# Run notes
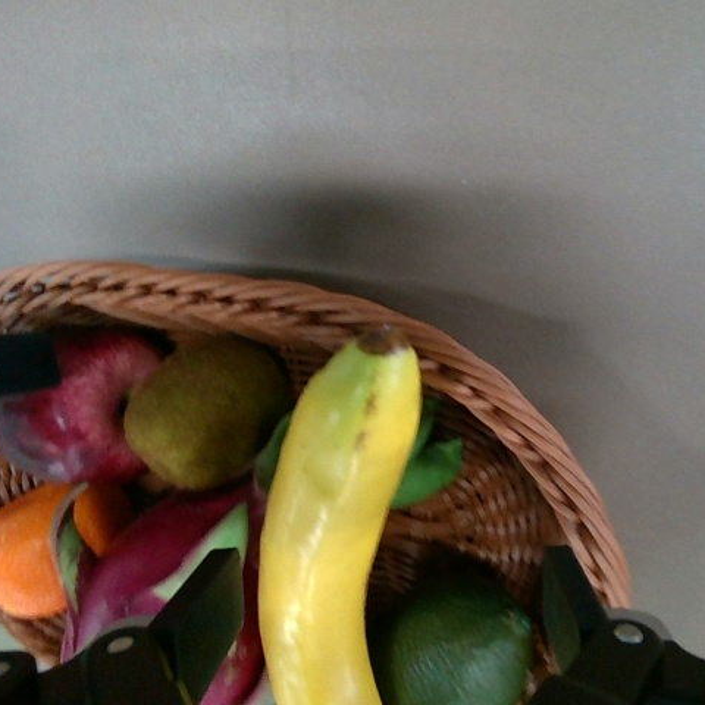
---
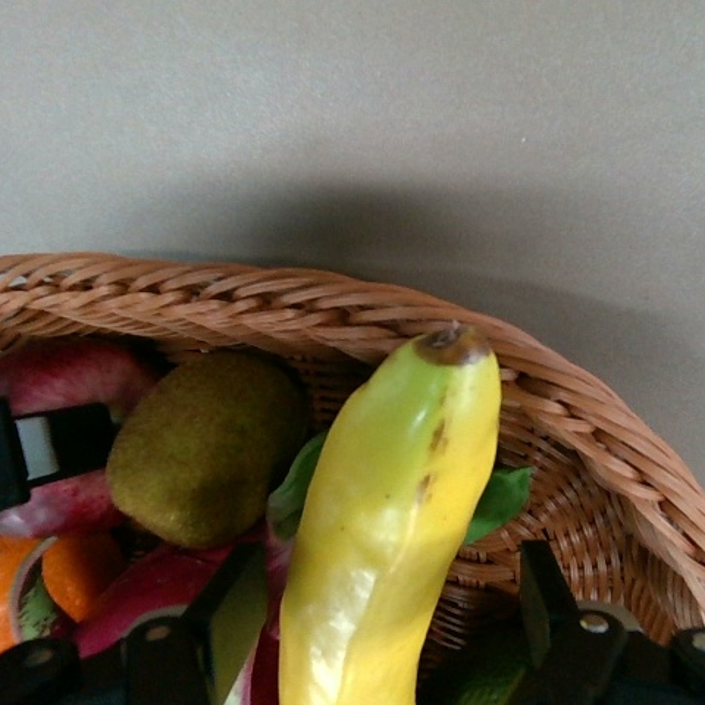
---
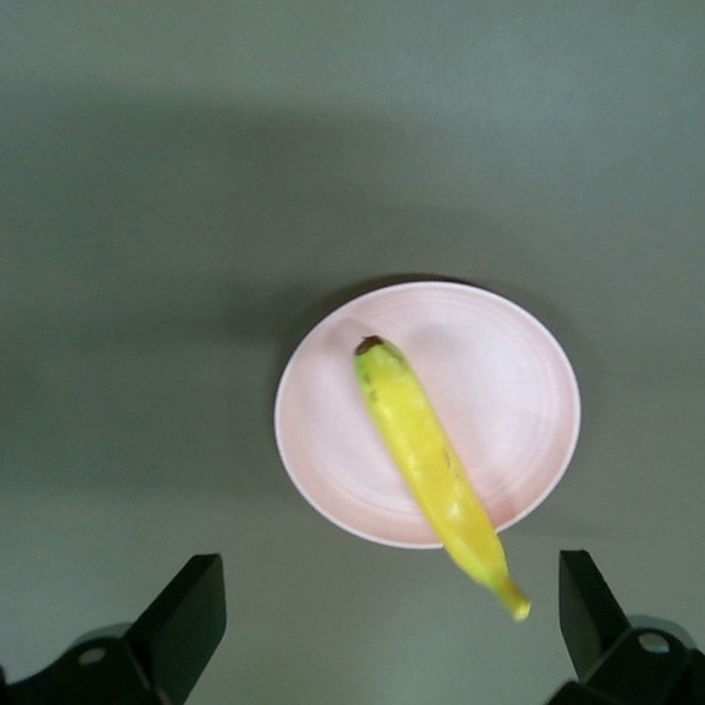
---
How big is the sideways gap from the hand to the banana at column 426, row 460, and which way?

Right: 1.1 centimeters.

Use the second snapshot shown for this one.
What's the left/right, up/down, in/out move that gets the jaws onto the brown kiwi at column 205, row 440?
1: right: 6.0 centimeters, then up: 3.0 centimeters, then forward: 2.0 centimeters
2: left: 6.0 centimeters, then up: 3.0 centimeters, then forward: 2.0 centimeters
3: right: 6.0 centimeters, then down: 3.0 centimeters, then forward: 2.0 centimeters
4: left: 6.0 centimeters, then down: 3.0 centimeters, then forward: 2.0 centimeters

2: left: 6.0 centimeters, then up: 3.0 centimeters, then forward: 2.0 centimeters

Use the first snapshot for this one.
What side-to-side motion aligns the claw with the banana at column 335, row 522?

Left: 1.9 centimeters.

